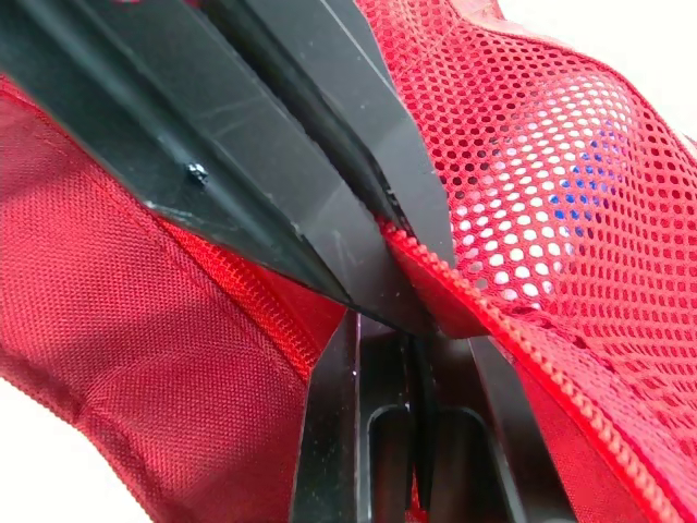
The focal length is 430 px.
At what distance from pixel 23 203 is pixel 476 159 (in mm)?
107

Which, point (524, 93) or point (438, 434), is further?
point (524, 93)

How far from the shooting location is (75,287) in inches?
3.28

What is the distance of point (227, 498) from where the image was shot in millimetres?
84

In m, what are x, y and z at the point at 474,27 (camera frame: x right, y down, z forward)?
(0.041, -0.078, 0.140)

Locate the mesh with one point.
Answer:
[546, 185]

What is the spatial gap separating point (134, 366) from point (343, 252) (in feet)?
0.188

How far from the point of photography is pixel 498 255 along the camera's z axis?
0.100 meters

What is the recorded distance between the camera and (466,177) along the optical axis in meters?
0.112

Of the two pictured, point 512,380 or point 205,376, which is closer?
point 512,380

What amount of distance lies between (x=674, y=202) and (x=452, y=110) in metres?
0.076

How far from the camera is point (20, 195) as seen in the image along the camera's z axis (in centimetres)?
8.5

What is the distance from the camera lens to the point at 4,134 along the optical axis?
8.8 centimetres

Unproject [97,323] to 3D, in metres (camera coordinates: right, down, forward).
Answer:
(-0.050, 0.012, 0.083)

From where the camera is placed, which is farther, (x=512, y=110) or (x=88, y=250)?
(x=512, y=110)

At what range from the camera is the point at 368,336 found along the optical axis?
0.232 ft

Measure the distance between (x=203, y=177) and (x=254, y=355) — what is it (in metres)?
0.052

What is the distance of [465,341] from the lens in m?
0.068
